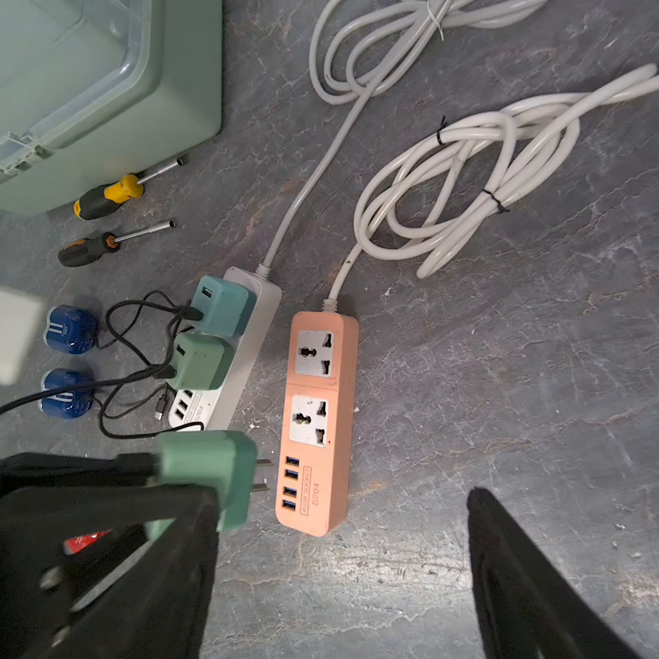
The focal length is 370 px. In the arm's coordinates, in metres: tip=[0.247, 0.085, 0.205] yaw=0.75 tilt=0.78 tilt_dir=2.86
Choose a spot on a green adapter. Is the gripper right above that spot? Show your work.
Green adapter: pixel (211, 458)
Where the gripper would land: (460, 444)
Error right in the picture ~ -0.094 m
Error up in the picture ~ 0.003 m
Picture right, in the arm's axes = (cos(yaw), sin(yaw)) = (cos(0.75), sin(0.75)) = (0.732, 0.682)
Picture up, in the arm's axes = (-sin(yaw), cos(yaw)) = (-0.682, 0.732)
Move = error right * picture right + error up * picture up = -0.094 * (0.732, 0.682) + 0.003 * (-0.682, 0.732) = (-0.071, -0.062) m
Target = tip + move = (0.247, 0.085) + (-0.071, -0.062) = (0.176, 0.023) m
Length of the move = sqrt((-0.071)**2 + (-0.062)**2) = 0.094 m
Lined up (within 0.02 m)? 0.094 >= 0.02, so no
